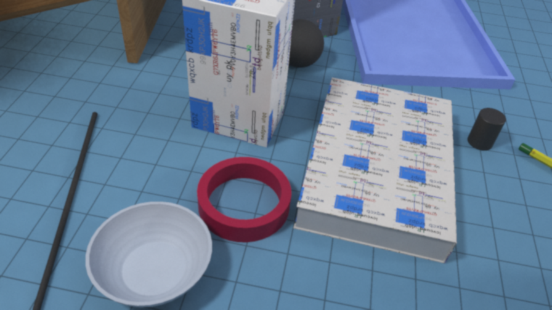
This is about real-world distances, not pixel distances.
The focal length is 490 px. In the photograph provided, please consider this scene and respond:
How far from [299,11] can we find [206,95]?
24.1cm

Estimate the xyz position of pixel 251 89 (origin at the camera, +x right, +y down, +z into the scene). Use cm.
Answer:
(-2.6, -7.1, 52.6)

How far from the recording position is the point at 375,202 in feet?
1.583

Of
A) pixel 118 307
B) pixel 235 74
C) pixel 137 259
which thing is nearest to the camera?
pixel 118 307

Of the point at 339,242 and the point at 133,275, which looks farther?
the point at 339,242

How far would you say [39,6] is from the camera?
0.757 metres

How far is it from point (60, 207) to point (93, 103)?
17.0 cm

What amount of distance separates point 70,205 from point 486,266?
0.419 metres

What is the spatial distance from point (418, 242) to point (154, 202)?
256 mm

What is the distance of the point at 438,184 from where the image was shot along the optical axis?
505mm

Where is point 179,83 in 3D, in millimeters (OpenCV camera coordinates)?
(-130, -96, 656)

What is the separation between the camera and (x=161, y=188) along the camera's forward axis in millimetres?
523

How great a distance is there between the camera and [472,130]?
0.599 m

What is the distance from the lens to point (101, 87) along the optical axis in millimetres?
639

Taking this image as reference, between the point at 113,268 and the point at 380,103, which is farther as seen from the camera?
the point at 380,103

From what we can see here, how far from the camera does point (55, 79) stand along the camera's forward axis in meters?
0.645

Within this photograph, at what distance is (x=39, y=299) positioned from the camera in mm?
417

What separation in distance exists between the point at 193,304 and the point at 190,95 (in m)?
0.240

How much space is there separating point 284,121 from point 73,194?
0.260 m

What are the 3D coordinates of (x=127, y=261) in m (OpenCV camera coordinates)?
(-0.138, 0.099, 0.452)

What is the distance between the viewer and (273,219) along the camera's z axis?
473mm

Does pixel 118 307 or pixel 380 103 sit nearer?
pixel 118 307

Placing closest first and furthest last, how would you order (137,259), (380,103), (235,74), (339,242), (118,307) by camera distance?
(118,307), (137,259), (339,242), (235,74), (380,103)
